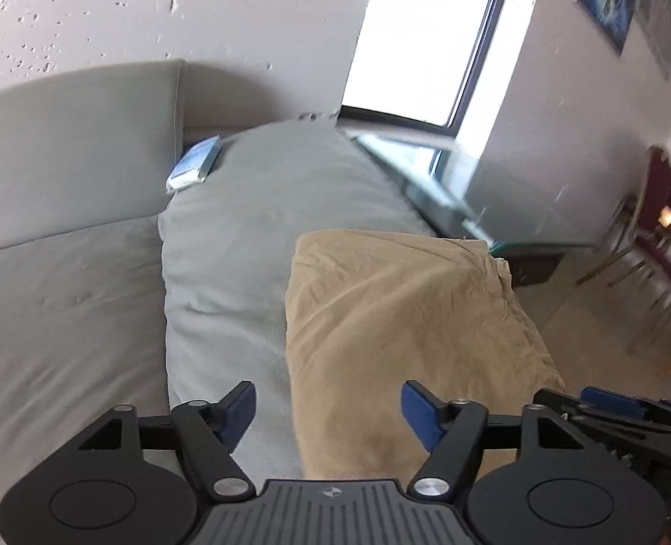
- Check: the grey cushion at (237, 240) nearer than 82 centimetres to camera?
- yep
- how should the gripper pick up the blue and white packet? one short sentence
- Pinch it lightly across its narrow sides so it doesn't get crushed.
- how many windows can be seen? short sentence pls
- There is one window in view.
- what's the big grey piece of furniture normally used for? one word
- Sitting
